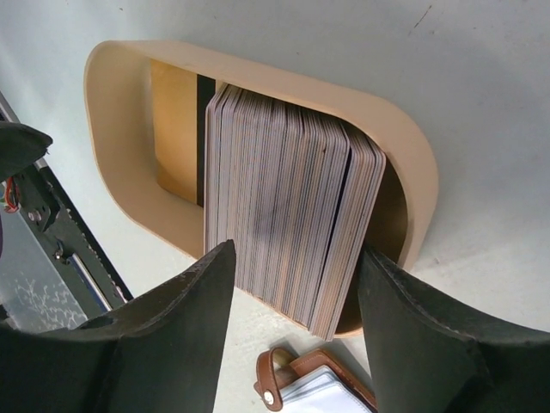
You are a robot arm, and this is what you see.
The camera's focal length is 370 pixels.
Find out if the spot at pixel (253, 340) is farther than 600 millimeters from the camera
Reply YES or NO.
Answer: NO
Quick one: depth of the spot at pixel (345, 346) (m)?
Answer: 0.220 meters
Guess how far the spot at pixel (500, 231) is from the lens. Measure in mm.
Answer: 142 millimeters
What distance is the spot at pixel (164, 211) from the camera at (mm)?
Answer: 235 millimeters
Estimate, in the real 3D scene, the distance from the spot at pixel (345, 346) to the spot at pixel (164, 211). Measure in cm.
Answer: 13.8 centimeters
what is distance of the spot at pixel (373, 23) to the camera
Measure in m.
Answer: 0.144 meters
